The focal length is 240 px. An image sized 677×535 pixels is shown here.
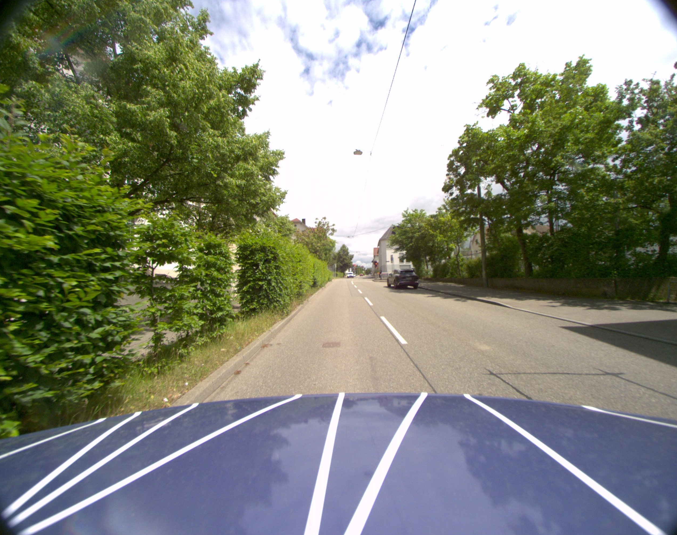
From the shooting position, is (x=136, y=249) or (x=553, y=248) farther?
(x=553, y=248)

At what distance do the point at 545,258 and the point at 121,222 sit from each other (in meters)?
16.9

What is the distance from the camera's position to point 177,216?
1203 centimetres

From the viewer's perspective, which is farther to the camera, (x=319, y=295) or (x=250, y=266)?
(x=319, y=295)

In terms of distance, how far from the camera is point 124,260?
2.66 metres

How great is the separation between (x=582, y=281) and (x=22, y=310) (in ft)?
49.7

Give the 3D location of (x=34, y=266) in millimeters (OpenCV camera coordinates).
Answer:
(-1959, -6, 1607)

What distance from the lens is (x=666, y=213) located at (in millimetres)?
9386

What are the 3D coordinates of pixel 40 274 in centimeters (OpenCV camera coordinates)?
(-200, 5, 167)

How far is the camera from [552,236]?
12062 millimetres

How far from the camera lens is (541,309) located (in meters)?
8.58

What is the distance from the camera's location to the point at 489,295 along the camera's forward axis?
1261 centimetres

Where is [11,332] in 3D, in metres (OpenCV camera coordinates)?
(-1.98, 0.40, 1.51)

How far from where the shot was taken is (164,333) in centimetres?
354

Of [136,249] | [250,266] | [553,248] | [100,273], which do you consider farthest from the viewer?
[553,248]

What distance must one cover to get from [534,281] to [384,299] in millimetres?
8076

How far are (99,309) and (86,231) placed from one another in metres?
0.68

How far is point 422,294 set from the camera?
1531cm

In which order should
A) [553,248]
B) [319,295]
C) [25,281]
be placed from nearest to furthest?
1. [25,281]
2. [553,248]
3. [319,295]

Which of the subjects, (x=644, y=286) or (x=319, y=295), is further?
(x=319, y=295)

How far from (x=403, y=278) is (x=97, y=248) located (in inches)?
714

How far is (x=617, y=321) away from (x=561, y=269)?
6.99 meters

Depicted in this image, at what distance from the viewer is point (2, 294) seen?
1.59 meters
